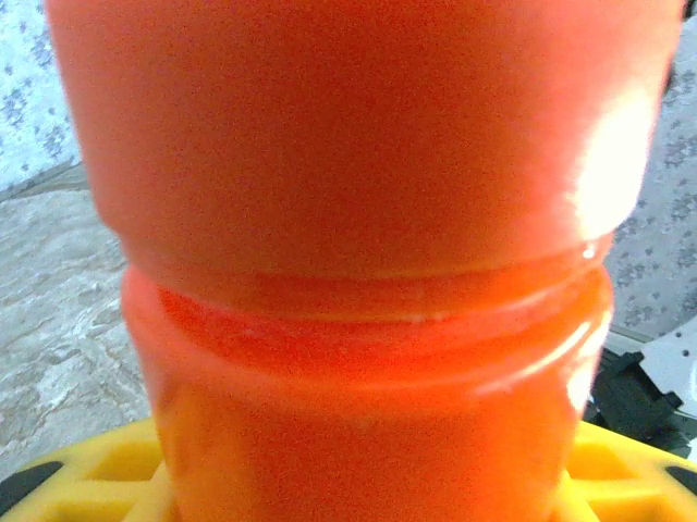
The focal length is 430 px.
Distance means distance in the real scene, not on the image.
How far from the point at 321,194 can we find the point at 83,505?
0.052 meters

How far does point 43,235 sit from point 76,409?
0.847 feet

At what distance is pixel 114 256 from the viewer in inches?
20.47

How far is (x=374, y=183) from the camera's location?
0.041 metres

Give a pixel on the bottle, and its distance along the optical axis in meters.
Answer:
[359,272], 0.045 meters

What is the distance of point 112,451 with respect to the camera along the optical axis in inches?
2.61

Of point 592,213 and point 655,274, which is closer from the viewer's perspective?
point 592,213

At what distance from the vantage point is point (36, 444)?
13.08 inches

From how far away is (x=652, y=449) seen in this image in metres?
0.067

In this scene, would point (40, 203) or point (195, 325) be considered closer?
point (195, 325)

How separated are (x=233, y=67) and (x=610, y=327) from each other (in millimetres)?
819

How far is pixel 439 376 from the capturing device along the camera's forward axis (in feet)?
0.154

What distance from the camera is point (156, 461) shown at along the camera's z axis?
0.070 metres

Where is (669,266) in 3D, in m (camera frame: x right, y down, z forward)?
(0.486, 0.008, 0.652)

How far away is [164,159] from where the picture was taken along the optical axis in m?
0.043

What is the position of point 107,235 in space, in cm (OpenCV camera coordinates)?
(-31.7, -3.4, 54.5)

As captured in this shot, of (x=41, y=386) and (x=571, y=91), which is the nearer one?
(x=571, y=91)

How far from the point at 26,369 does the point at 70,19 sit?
443 mm
